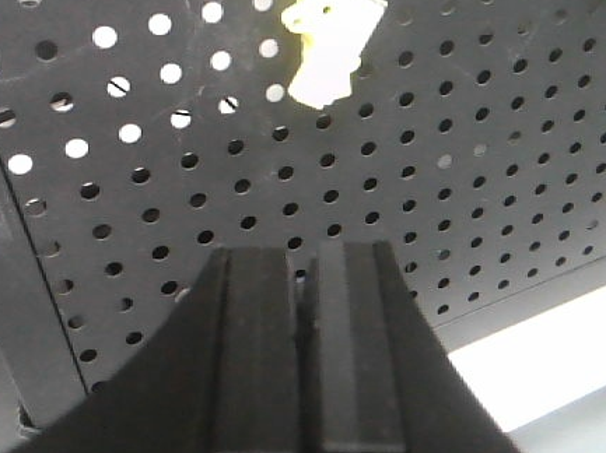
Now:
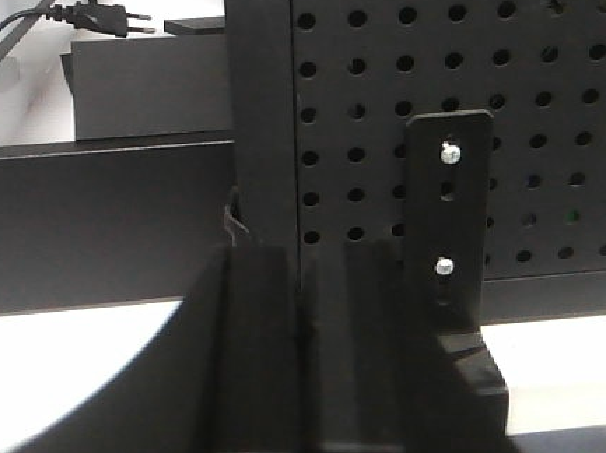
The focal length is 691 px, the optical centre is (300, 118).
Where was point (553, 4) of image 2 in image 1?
[282, 172]
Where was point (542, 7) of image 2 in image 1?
[273, 174]
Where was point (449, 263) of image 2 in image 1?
hidden
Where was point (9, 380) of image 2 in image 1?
out of view
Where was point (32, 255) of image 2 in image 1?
out of view
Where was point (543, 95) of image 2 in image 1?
[294, 238]
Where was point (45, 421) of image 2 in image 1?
out of view
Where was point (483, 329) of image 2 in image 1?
hidden
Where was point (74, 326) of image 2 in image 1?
out of view
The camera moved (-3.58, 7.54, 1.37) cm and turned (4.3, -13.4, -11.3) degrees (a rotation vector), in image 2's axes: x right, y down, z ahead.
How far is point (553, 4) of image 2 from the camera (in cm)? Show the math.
In image 1: (282, 172)
Lens distortion: small
With the camera's turn undone = (282, 172) rotated by (-4.3, 13.4, 11.3) degrees = (429, 238)
Disparity in y = 238 - 4 = 234 px
Pixels from centre = 238 - 118 = 120 px
Depth = (focal length · move down - pixels from centre · move ahead) / disparity = (691 · 7.54 - 120 · 1.37) / 234 = (5210.14 - 164.4) / 234 = 5045.74 / 234 = 21.6 cm
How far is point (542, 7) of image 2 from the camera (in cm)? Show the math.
In image 1: (273, 174)
Lens distortion: small
With the camera's turn undone = (273, 174) rotated by (-4.3, 13.4, 11.3) degrees = (420, 238)
Disparity in y = 238 - 7 = 231 px
Pixels from centre = 238 - 118 = 120 px
Depth = (focal length · move down - pixels from centre · move ahead) / disparity = (691 · 7.54 - 120 · 1.37) / 231 = (5210.14 - 164.4) / 231 = 5045.74 / 231 = 21.8 cm
